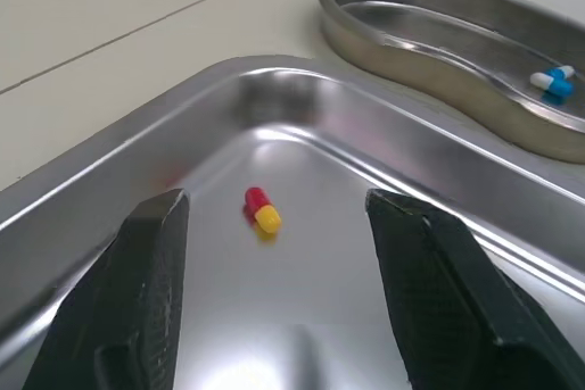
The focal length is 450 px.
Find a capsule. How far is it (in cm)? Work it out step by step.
Pixel: (260, 208)
Opposite edges: (248, 190), (276, 232)
Span in pixels = sqrt((276 - 248)^2 + (232 - 190)^2) = 50 px
Physical span: about 1.8 cm
Distance from the camera = focal length * physical span / span in pixels = 450 * 1.8 / 50 = 16.2 cm
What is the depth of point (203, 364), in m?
0.122
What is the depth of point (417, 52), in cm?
19.9
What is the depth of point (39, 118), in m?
0.183
